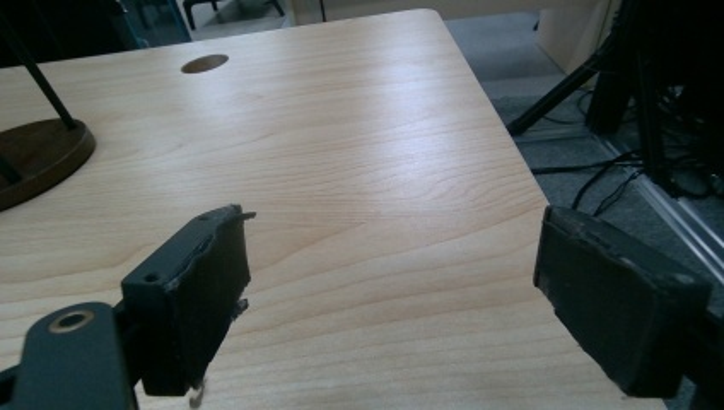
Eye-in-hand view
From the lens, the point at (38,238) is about 20.2 centimeters away.
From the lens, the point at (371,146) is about 22.8 centimeters away.
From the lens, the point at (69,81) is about 40.1 centimeters away.
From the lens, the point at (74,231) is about 20.2 centimeters away.
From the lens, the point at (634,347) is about 6.5 centimeters away.
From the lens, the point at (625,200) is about 101.3 centimeters away.
